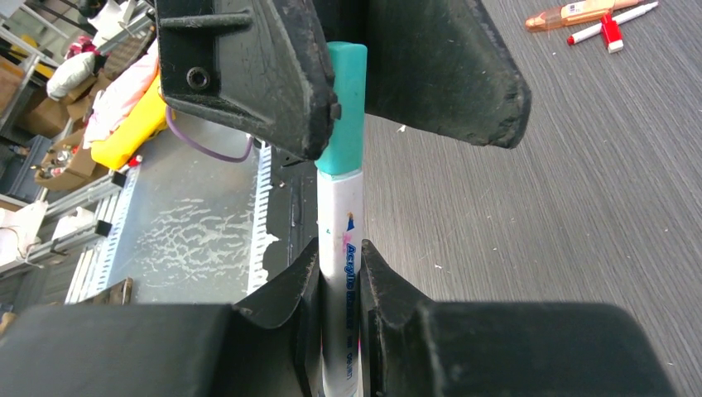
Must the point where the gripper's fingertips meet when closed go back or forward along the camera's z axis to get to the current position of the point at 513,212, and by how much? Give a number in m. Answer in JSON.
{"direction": "forward", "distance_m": 0.201}

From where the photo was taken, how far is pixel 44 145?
3220 mm

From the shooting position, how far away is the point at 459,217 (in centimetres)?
37.5

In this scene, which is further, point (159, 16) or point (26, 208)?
point (26, 208)

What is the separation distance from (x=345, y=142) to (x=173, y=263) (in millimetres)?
563

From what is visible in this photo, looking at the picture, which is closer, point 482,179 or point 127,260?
point 482,179

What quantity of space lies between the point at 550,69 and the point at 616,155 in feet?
0.418

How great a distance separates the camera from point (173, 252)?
0.576 meters

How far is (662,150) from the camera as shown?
1.020ft

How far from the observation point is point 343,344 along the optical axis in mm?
112

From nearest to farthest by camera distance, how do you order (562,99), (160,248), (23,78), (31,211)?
(562,99) < (160,248) < (31,211) < (23,78)

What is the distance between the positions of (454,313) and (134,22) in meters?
1.445

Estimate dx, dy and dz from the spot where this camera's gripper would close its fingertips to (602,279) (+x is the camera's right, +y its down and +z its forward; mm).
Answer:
(214, 46, 144)

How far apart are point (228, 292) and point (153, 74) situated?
1.836 ft

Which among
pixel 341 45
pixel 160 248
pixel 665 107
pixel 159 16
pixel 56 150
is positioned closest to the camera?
pixel 341 45

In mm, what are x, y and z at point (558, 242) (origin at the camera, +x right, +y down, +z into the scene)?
(191, 36, 320)

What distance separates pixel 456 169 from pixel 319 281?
327 millimetres

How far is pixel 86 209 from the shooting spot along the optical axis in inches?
30.31

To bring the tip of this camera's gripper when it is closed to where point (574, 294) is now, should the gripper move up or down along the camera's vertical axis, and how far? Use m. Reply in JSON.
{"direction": "down", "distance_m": 0.059}

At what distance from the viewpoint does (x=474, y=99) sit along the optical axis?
8.4 cm

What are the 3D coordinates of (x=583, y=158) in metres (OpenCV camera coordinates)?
(0.227, -0.043, 0.340)

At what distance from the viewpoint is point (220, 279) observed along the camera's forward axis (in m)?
0.501

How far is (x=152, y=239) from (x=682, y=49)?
0.748 metres

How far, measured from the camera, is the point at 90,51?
10.224 ft

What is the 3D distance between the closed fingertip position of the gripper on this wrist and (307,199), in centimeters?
34.3

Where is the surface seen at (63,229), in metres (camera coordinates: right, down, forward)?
(-0.617, 0.058, 0.770)

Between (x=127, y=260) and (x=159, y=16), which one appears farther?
(x=127, y=260)
